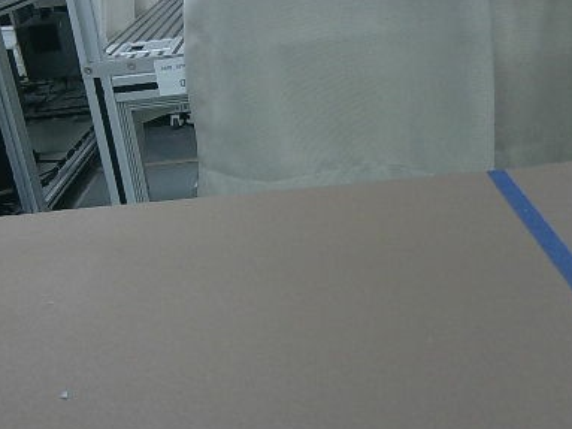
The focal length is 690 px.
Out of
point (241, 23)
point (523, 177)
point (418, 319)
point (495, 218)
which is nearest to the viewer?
point (418, 319)

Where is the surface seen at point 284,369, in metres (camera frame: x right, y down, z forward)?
(-0.001, 0.055, 0.249)

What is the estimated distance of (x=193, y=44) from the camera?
36.38 inches

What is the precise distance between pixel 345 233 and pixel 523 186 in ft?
0.340

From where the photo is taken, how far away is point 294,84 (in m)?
0.951

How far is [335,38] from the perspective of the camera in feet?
3.048

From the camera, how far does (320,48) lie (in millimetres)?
935

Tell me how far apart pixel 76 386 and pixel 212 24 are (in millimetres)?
721

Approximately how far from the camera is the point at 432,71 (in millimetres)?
912

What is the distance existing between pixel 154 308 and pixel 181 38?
2.721 ft

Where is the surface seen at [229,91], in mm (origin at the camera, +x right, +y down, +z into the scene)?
(-77, -167, 937)

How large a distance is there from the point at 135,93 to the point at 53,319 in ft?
2.333

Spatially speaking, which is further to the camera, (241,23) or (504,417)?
(241,23)

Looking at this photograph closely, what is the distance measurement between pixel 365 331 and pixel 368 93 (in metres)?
0.728

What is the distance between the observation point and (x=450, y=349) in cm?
25.0

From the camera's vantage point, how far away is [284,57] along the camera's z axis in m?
0.935

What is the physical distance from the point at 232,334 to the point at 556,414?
0.120 m

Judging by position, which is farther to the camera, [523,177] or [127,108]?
[127,108]

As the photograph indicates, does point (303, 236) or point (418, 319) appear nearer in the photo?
point (418, 319)

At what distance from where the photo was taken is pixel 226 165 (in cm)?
98.7

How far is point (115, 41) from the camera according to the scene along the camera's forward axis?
110.8 centimetres

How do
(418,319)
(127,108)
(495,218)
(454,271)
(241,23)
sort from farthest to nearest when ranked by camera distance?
(127,108)
(241,23)
(495,218)
(454,271)
(418,319)

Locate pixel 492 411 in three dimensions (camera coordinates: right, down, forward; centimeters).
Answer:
(6.4, 6.2, 22.0)
